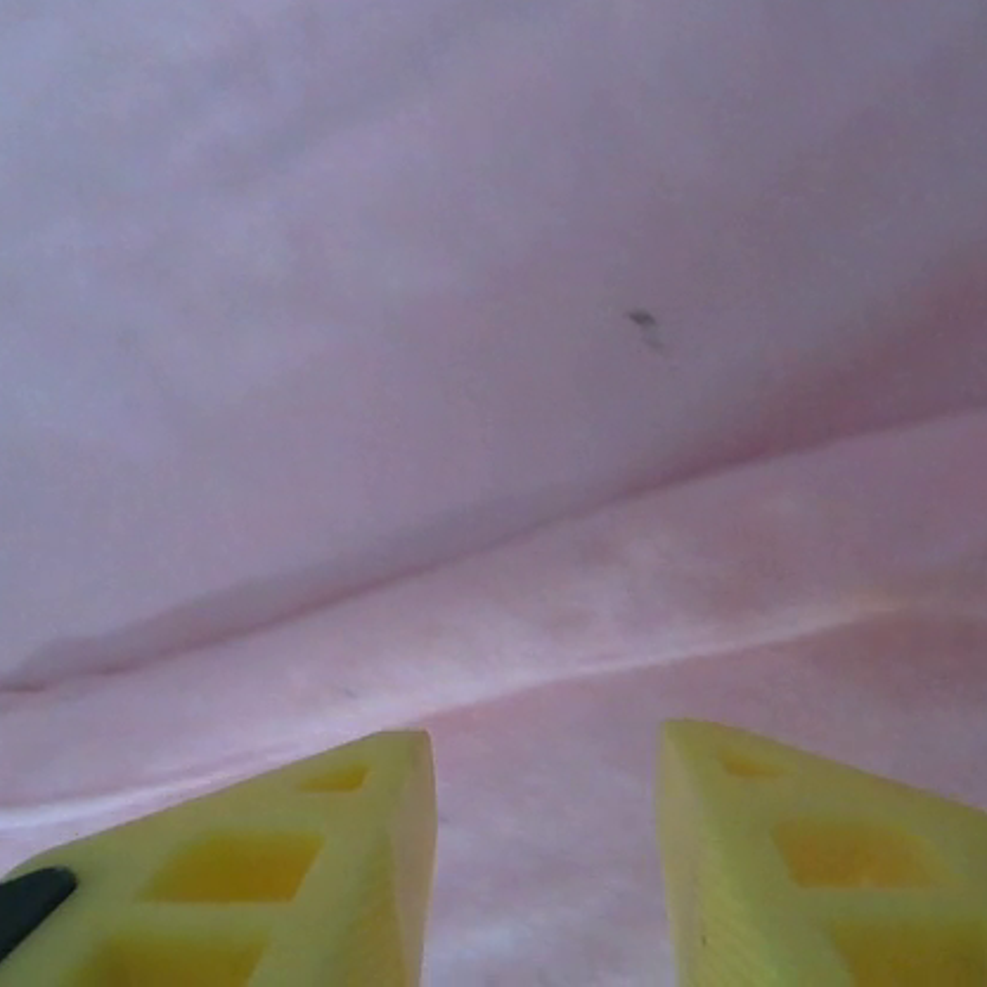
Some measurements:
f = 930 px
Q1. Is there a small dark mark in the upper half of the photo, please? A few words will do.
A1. Yes, there is.

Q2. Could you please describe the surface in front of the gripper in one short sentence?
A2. It is a soft-looking, pale pink surface, probably fabric, with creases running across it.

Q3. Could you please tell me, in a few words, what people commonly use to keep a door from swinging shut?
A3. A doorstop

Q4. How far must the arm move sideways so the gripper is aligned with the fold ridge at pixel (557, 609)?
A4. Right 0.2 cm.

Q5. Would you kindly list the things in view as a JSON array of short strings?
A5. ["pink fabric-like surface", "folds", "small dark mark", "two gripper fingers", "dark object at the left edge"]

